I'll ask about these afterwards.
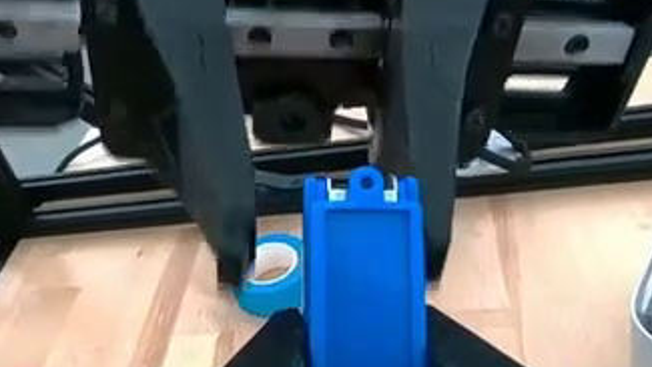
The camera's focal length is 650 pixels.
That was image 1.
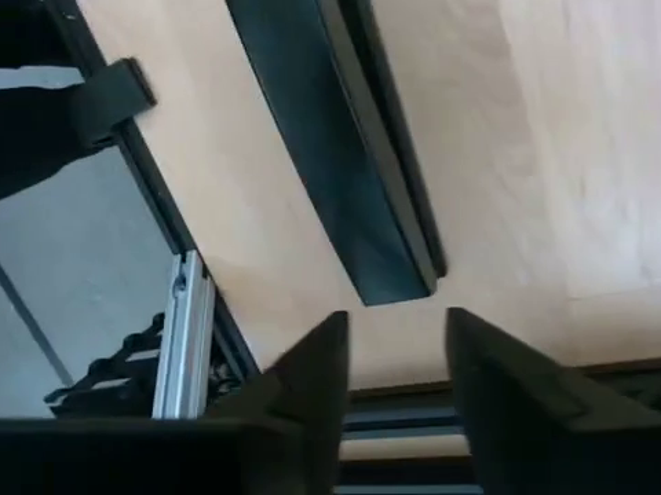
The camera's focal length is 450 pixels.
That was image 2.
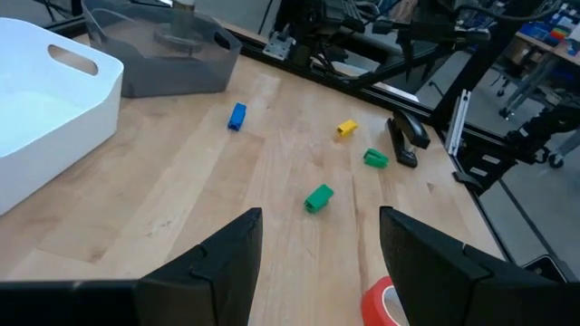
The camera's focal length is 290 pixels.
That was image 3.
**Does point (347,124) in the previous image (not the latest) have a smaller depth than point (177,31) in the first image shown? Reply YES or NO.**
NO

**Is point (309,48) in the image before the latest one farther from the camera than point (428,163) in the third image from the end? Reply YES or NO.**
YES

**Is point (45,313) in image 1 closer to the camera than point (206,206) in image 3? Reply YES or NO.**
NO

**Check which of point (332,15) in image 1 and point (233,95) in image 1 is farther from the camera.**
point (332,15) in image 1

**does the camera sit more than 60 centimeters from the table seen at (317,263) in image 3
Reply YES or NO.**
NO

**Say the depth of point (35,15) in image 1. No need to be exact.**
about 15 centimeters

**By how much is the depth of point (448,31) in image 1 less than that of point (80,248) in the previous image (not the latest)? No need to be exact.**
118 centimeters

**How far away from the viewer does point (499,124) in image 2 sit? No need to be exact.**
about 18 centimeters

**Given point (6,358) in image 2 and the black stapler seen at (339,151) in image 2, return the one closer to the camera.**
the black stapler seen at (339,151) in image 2

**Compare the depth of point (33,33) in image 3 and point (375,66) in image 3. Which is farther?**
point (375,66) in image 3

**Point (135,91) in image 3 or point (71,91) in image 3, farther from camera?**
point (135,91) in image 3

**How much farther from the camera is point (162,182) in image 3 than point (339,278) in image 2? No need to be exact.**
8 centimeters

